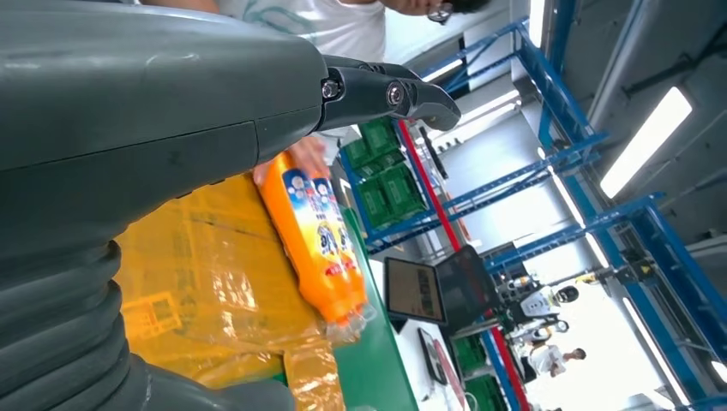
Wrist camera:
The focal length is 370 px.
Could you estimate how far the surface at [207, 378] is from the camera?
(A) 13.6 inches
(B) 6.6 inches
A
